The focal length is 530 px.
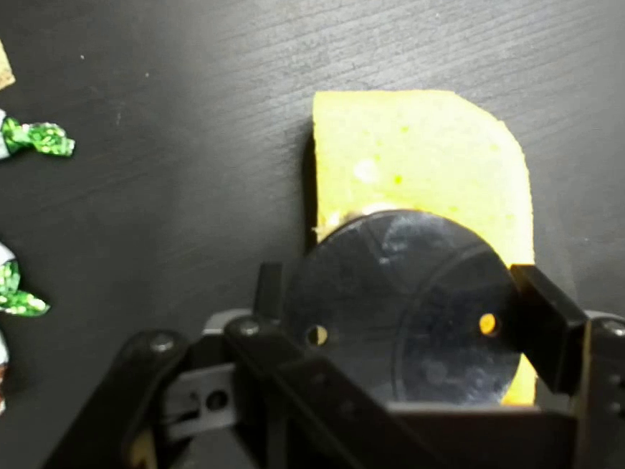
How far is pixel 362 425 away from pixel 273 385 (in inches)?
0.77

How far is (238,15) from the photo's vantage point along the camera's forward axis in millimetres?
223

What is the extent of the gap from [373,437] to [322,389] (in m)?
0.015

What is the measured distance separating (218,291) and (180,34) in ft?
0.364

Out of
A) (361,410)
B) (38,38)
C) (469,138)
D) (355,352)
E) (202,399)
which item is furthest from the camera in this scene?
(38,38)

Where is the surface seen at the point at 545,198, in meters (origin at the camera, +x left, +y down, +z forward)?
(-0.103, -0.016, 0.237)

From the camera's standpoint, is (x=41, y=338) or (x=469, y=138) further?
(x=41, y=338)

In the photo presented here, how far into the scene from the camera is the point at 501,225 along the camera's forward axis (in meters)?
0.186

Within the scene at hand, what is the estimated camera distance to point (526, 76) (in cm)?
23.4

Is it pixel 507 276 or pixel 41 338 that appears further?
pixel 41 338

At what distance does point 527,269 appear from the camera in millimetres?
155

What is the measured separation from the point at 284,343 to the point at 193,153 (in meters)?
0.133

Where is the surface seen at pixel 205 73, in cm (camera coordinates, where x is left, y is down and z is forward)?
(4.6, -6.9, 22.3)

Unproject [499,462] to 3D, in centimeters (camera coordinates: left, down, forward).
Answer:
(-3.0, 3.6, 8.5)

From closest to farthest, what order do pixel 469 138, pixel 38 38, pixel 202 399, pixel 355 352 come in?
pixel 202 399 → pixel 355 352 → pixel 469 138 → pixel 38 38

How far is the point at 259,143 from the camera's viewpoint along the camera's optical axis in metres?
0.225

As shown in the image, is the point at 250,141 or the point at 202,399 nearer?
the point at 202,399

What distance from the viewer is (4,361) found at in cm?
20.9

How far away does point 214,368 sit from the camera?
0.113 metres

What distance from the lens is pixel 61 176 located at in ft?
0.719

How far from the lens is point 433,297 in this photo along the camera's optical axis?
0.502ft

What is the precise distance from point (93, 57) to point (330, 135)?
0.111m

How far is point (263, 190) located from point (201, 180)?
2.7cm
